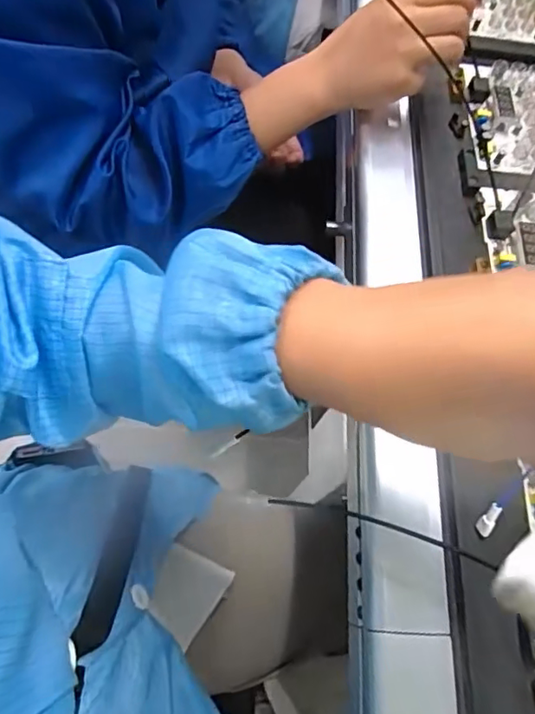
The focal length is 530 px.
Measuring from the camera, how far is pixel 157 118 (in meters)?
0.42

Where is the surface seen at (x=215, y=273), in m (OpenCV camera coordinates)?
(-0.020, -0.033, 0.206)

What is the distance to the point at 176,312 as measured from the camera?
7.83 inches

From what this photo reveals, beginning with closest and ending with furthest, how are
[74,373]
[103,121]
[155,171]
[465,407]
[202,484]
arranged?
[465,407] → [74,373] → [103,121] → [155,171] → [202,484]

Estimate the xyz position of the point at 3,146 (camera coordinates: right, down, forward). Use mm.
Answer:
(-219, -175, 429)

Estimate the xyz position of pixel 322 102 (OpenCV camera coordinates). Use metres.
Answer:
(0.049, -0.226, 0.456)

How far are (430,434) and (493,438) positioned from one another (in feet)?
0.07

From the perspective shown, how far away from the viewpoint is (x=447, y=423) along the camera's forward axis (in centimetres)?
18.6

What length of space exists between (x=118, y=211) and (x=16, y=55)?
0.13 m

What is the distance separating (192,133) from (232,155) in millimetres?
40

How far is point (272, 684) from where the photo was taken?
35.15 inches

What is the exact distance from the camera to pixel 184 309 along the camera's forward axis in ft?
0.65

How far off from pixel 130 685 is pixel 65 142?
0.42m

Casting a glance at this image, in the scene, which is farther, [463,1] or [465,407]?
[463,1]

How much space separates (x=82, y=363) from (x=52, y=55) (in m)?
0.25

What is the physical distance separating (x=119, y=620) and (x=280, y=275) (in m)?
0.32

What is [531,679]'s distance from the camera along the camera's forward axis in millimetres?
319

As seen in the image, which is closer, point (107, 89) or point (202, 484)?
point (107, 89)

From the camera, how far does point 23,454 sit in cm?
54.5

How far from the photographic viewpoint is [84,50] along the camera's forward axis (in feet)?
1.27

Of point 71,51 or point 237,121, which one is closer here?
point 71,51

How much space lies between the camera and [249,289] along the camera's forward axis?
203mm

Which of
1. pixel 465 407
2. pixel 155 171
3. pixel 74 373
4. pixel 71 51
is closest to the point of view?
pixel 465 407
